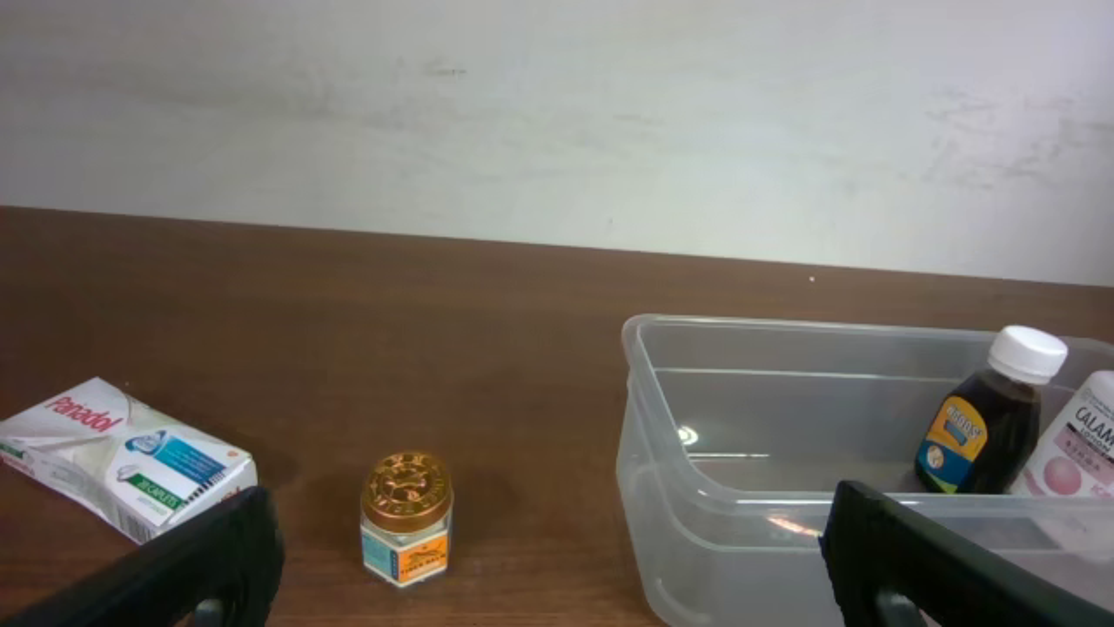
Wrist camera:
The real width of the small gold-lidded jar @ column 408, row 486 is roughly 37 millimetres.
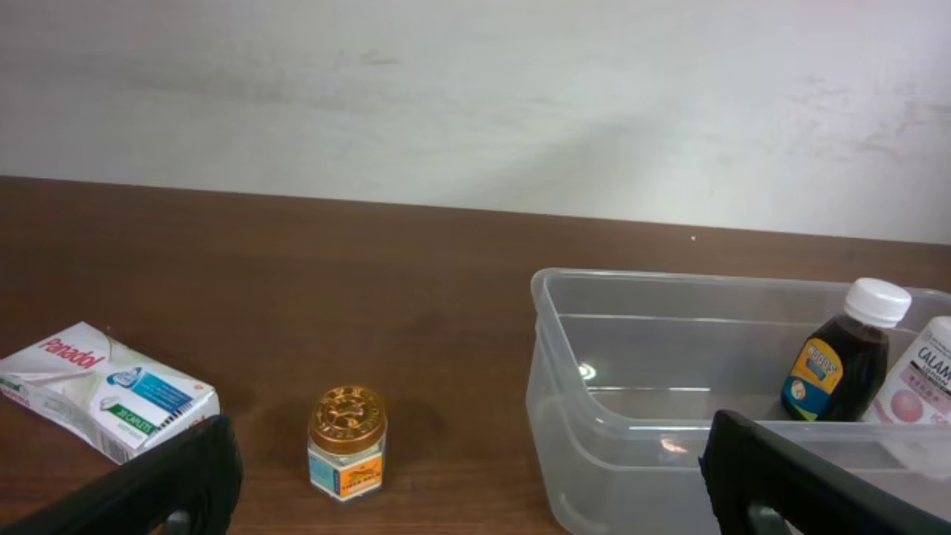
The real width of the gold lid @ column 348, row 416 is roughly 37 millimetres.
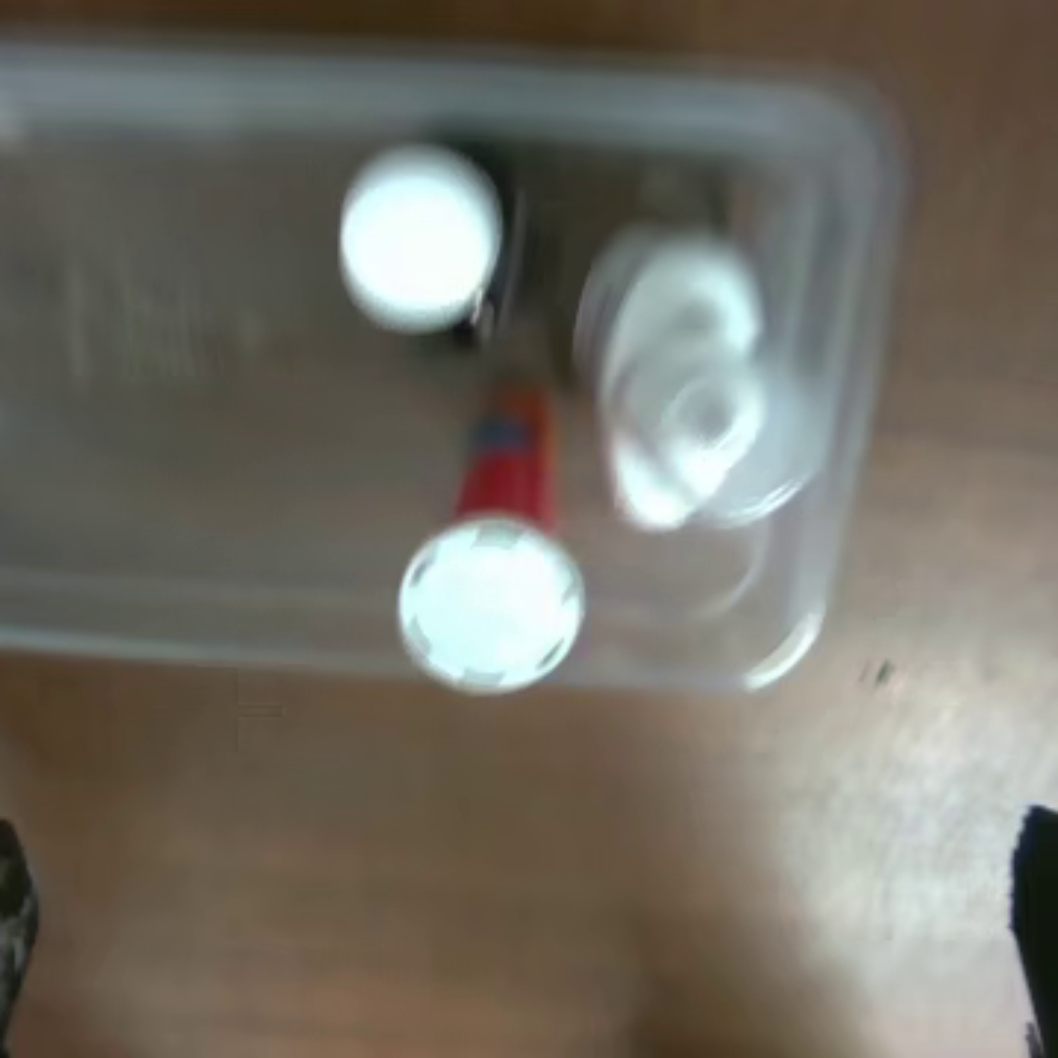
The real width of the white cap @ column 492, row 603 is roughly 34 millimetres.
